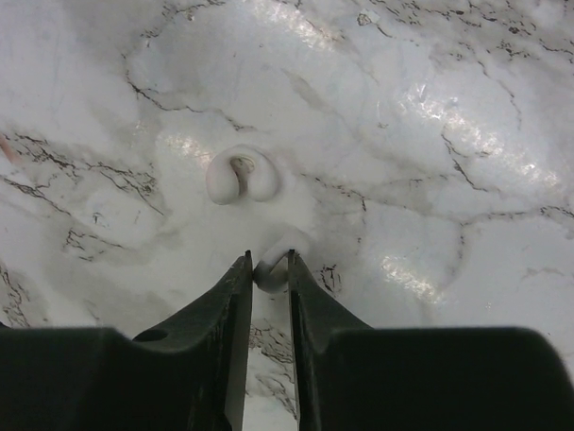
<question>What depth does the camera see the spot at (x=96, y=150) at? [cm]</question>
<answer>Somewhere near 16.0 centimeters.</answer>
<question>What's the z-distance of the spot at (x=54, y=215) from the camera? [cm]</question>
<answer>I'd estimate 17.1 centimeters.</answer>
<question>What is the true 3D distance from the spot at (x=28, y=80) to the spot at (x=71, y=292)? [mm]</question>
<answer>Looks like 99 millimeters.</answer>
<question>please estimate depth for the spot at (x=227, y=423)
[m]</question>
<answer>Close to 0.097 meters.</answer>
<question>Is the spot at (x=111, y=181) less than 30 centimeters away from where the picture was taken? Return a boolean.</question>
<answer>true</answer>
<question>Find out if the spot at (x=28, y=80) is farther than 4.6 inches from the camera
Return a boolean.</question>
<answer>true</answer>
